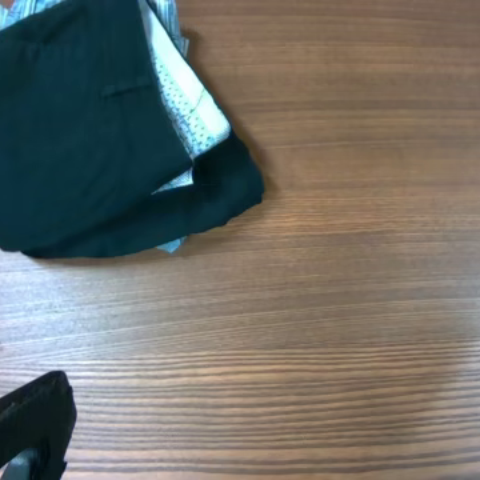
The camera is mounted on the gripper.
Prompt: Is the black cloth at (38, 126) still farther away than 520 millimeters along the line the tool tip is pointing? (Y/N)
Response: N.

